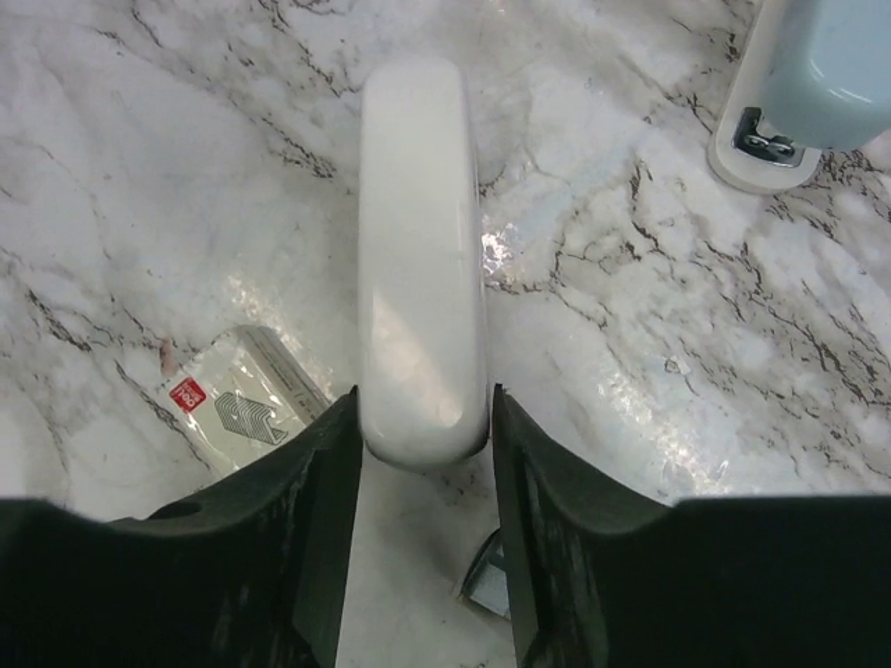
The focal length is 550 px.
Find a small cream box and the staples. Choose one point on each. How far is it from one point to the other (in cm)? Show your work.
Small cream box: pixel (242, 405), depth ≈ 16.0 cm
Staples: pixel (487, 592), depth ≈ 15.6 cm
Gap in the image plane ≈ 8.9 cm
Depth gap = 16.0 − 15.6 = 0.4 cm
Distance = √(gap in the image plane² + depth gap²) = √(8.9² + 0.4²) = 8.9 cm
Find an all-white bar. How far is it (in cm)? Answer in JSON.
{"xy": [416, 280], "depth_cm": 12.8}
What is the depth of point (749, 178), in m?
0.15
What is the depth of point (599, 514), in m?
0.07
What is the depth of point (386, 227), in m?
0.13
